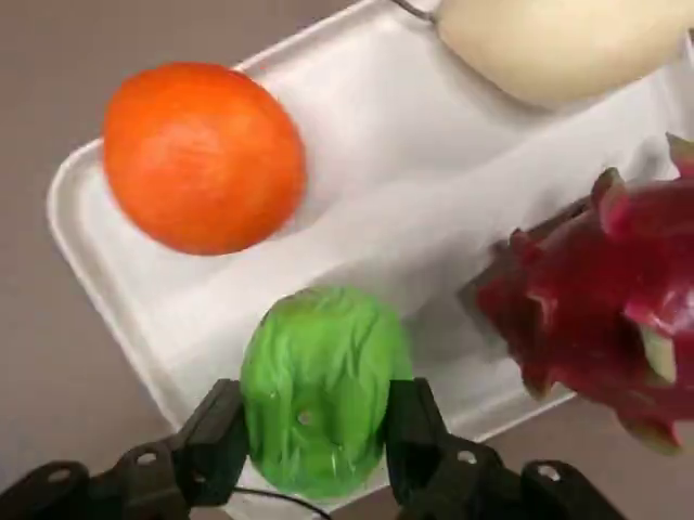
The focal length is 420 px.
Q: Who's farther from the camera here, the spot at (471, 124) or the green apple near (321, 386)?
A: the spot at (471, 124)
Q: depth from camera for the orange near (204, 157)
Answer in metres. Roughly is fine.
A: 0.13 metres
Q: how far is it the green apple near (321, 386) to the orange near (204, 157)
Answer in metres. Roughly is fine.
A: 0.08 metres
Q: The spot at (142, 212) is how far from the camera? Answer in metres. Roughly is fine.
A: 0.14 metres
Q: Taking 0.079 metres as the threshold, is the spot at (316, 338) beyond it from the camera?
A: yes
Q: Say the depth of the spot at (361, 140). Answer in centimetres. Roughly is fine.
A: 20 centimetres
